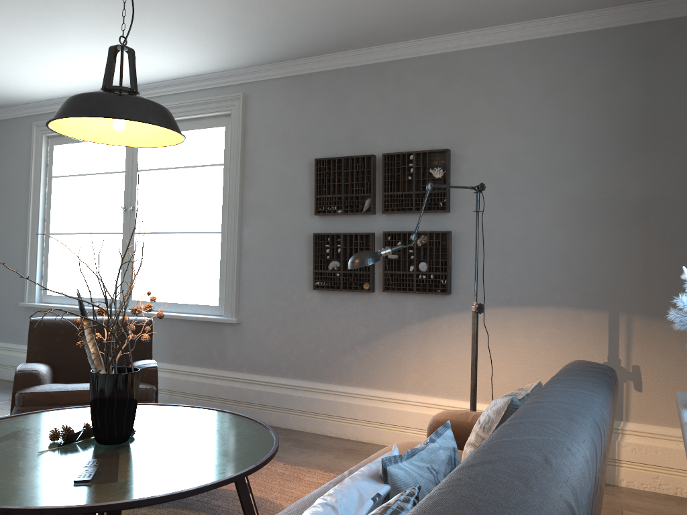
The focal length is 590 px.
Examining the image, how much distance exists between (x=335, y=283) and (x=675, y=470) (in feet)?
7.62

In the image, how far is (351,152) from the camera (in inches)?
168

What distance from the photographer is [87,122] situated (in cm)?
241

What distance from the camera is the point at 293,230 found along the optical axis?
176 inches

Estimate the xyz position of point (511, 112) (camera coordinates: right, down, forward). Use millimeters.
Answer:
(1063, -890, 3765)

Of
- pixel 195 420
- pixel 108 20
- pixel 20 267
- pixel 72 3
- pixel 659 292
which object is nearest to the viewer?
pixel 195 420

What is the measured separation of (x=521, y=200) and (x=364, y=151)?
45.7 inches

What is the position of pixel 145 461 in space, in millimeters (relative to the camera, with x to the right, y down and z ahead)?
(-679, 713, 2045)

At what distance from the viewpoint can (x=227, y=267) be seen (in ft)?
15.5

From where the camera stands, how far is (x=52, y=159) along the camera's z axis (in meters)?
5.85

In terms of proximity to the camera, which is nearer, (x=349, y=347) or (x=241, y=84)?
(x=349, y=347)

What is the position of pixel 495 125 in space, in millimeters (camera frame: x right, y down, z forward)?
(973, -823, 3808)

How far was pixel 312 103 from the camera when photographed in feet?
14.6

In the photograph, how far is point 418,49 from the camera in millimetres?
4042

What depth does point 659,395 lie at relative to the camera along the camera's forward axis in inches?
131

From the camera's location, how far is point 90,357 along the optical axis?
220cm

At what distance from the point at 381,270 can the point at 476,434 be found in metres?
2.10

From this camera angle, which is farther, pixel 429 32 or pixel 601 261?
pixel 429 32

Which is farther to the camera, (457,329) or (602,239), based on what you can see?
(457,329)

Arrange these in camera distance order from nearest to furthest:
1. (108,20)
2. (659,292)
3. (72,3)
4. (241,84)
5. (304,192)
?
(659,292) < (72,3) < (108,20) < (304,192) < (241,84)

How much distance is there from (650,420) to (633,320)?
560 millimetres

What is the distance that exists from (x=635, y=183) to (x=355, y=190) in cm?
177

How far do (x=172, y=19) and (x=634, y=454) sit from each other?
12.5 ft
